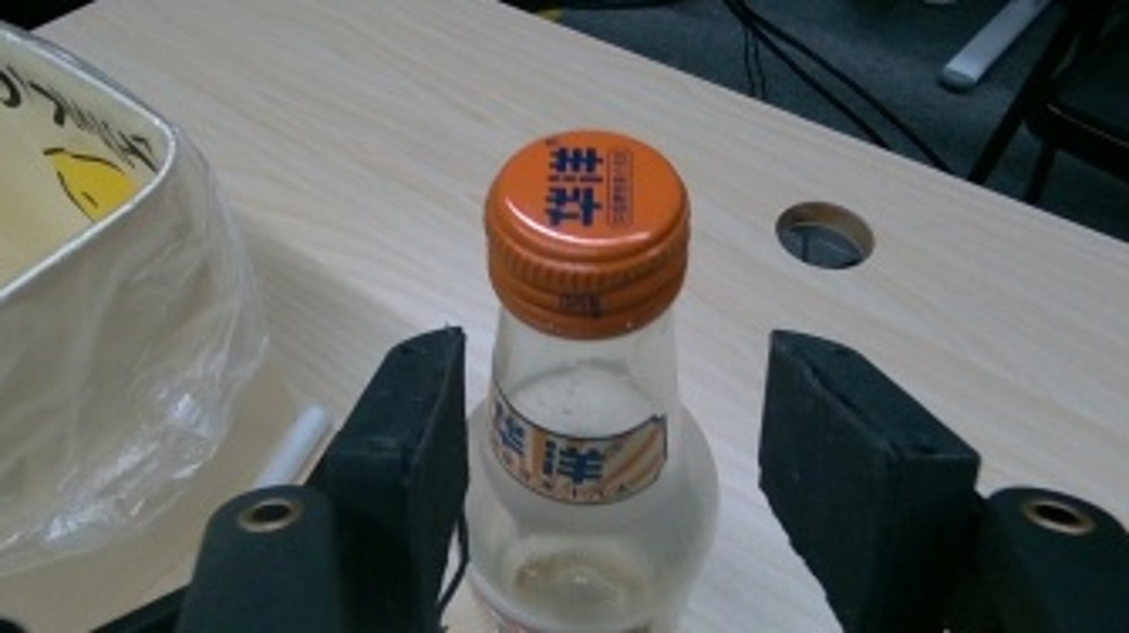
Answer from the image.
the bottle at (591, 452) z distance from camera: 12.0 centimeters
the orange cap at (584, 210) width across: 2.6 centimeters
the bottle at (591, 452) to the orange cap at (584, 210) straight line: 4.4 centimeters
